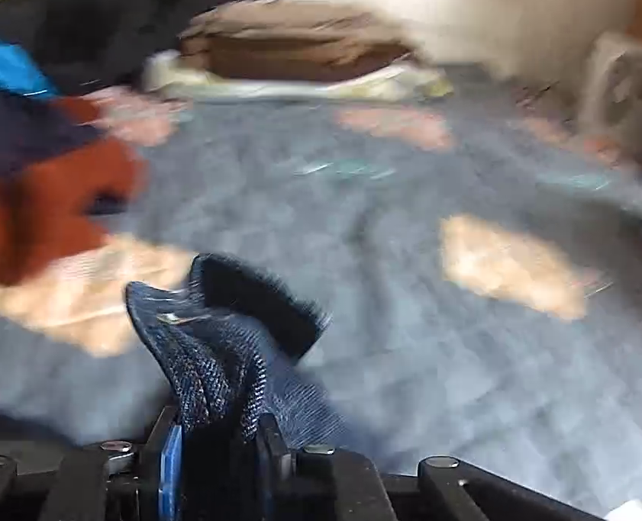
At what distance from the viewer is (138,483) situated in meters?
0.092

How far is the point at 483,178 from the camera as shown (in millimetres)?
970

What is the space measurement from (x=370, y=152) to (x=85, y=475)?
36.50 inches

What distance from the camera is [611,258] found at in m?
0.811

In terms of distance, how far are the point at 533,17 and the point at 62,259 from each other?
1688mm

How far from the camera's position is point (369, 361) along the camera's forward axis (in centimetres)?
51.9

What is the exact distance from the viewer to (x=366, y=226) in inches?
29.12

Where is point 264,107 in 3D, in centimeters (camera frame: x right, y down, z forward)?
(-10.2, -29.4, 107.6)

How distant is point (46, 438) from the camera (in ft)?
1.140

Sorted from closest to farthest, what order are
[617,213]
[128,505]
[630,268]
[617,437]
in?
[128,505] < [617,437] < [630,268] < [617,213]

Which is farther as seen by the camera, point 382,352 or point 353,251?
point 353,251

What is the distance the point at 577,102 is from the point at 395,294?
1382 mm

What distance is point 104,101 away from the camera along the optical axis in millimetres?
984

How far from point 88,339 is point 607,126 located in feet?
5.534

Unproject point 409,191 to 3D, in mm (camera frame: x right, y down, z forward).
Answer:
(135, -105, 864)

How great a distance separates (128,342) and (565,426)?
408 millimetres

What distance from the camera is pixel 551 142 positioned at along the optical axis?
127.9 cm

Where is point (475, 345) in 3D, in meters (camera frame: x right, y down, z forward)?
(0.160, 0.085, 0.569)

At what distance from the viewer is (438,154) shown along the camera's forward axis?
3.374 ft

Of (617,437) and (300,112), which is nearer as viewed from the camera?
(617,437)

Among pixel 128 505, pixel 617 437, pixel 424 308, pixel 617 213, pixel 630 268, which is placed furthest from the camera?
pixel 617 213

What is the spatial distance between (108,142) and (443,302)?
42.7 centimetres

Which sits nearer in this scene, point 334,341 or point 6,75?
point 334,341
